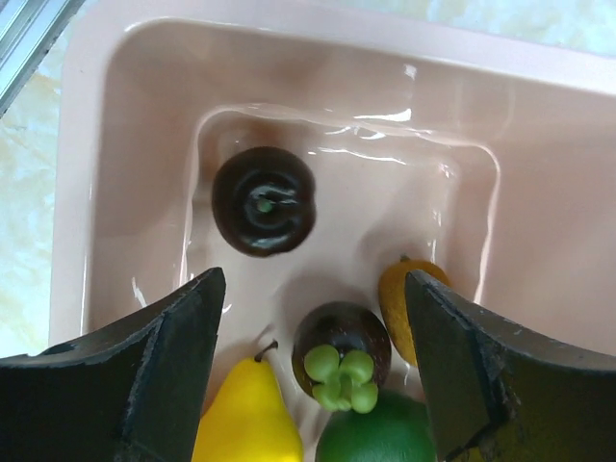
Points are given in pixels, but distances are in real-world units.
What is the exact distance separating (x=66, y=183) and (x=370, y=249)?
187 mm

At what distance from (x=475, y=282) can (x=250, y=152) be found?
0.189 metres

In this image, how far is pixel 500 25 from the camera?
256 mm

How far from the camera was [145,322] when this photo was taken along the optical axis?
0.303 feet

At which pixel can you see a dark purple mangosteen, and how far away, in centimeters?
(342, 342), 21.8 centimeters

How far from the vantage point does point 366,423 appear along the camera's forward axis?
0.751ft

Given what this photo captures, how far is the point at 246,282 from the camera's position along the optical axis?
0.259m

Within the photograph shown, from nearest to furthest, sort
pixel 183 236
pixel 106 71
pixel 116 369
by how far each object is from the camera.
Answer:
pixel 116 369 < pixel 106 71 < pixel 183 236

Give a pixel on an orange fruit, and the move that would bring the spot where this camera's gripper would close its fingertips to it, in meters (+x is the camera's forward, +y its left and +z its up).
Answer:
[393, 291], offset (0.081, -0.048, -0.017)

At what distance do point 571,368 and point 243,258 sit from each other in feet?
0.722

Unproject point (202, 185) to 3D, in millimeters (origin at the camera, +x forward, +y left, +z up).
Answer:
(248, 73, 31)

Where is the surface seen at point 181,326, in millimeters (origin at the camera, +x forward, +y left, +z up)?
(104, 37, -26)

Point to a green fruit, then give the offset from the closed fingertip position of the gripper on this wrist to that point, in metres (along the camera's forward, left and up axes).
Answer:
(375, 434), offset (0.076, -0.037, -0.103)

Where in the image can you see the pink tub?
(539,144)

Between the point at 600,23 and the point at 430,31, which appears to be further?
the point at 600,23

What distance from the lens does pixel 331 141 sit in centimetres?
25.3

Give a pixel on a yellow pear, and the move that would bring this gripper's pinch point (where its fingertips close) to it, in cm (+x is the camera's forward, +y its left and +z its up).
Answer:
(248,409), offset (7.9, 4.0, -9.0)

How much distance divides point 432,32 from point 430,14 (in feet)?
0.456

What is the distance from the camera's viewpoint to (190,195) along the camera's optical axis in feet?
0.815

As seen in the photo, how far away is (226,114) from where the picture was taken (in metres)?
0.239

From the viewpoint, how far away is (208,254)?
0.253 m

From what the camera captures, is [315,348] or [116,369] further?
[315,348]
